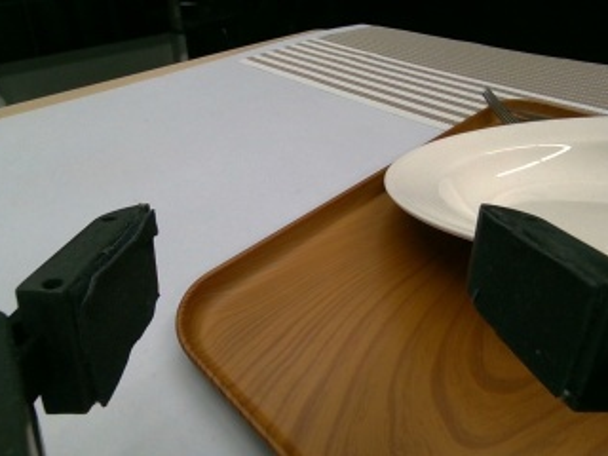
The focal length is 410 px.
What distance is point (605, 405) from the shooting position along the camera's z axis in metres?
0.07

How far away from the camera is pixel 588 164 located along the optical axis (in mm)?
280

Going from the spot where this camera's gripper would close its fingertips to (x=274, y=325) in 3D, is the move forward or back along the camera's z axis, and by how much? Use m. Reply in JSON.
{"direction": "forward", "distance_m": 0.075}

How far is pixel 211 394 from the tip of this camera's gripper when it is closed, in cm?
9.1

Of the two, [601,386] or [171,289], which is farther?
[171,289]

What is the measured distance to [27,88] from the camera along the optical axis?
1.45 metres

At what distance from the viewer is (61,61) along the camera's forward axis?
149.8cm

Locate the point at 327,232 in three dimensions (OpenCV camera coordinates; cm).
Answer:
(1.4, 0.3, 24.3)

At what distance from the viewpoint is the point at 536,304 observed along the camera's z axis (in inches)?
3.24

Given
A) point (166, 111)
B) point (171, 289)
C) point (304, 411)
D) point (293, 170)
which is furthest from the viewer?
point (166, 111)

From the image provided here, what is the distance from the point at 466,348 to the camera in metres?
0.18

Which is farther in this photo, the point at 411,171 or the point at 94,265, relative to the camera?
the point at 411,171

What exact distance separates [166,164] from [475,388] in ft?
0.84

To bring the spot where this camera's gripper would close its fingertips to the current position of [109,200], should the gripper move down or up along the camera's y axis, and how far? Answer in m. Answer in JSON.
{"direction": "up", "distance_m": 0.025}

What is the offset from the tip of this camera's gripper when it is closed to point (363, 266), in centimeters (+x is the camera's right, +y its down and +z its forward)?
(2.6, 1.4, 10.7)

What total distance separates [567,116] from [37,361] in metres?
0.42

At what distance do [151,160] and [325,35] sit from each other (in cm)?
43.0

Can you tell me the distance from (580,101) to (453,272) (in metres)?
0.32

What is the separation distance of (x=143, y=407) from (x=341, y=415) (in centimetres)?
7.8

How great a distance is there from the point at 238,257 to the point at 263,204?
7.2 cm

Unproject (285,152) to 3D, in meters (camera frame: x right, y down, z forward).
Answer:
(-0.015, -0.061, 0.332)

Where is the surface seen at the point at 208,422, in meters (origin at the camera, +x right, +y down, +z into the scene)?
(-0.037, 0.075, 0.155)

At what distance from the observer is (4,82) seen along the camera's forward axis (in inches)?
55.21

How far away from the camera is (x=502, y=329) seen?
92 millimetres

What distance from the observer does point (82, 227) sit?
9.89 inches

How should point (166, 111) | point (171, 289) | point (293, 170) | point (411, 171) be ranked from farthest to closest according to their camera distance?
point (166, 111)
point (293, 170)
point (411, 171)
point (171, 289)

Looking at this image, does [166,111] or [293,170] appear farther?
[166,111]
